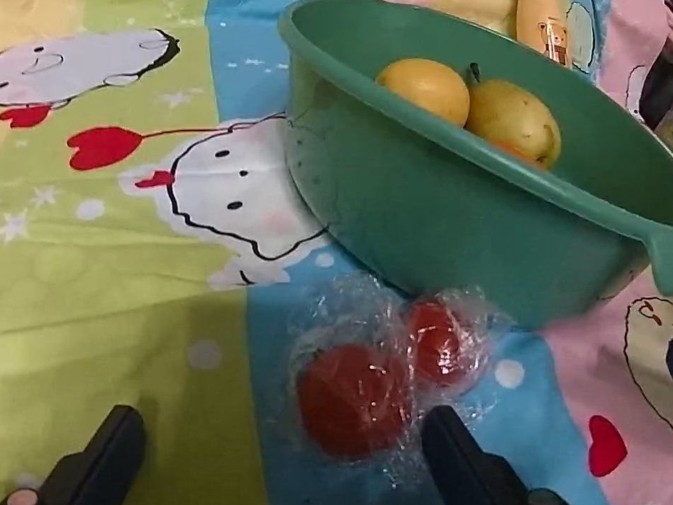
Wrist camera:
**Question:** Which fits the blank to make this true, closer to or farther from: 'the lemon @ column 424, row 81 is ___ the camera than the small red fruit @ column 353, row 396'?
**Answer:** farther from

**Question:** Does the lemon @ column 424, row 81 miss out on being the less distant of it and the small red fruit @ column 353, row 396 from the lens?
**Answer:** yes

